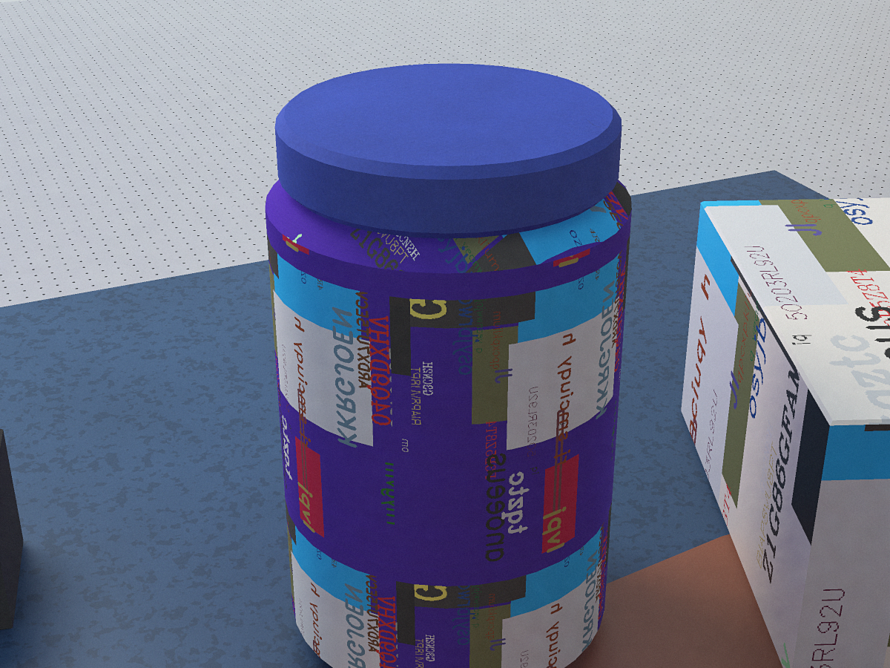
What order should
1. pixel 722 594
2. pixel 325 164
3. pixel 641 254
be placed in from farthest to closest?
pixel 641 254 → pixel 722 594 → pixel 325 164

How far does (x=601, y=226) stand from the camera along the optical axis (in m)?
0.270

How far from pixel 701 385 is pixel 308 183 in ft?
0.587

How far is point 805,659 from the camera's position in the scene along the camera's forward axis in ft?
1.029

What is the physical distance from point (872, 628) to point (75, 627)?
0.647 feet

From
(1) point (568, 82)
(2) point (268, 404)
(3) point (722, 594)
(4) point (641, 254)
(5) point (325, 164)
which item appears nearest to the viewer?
(5) point (325, 164)

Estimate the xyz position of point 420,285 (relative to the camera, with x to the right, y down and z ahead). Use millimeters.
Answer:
(-5, -9, 257)

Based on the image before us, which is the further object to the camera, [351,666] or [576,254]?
[351,666]

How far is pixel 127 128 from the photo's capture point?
3.189m

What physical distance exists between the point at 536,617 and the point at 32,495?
170mm

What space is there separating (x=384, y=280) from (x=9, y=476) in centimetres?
15.1

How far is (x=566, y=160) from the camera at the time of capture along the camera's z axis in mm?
257

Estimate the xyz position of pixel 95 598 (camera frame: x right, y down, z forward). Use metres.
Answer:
(-0.092, 0.070, 0.348)

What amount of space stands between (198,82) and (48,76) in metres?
0.423

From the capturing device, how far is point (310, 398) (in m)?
0.283

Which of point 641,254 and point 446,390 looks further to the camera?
point 641,254

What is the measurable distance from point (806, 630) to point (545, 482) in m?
0.078

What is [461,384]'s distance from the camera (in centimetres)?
26.7

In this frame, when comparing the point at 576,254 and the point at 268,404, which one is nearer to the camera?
the point at 576,254

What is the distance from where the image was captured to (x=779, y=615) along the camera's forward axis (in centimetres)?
32.5

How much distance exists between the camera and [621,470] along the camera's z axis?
0.402 metres

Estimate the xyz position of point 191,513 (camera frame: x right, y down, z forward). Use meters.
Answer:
(-0.073, 0.052, 0.382)

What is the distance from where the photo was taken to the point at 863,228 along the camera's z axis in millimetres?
378
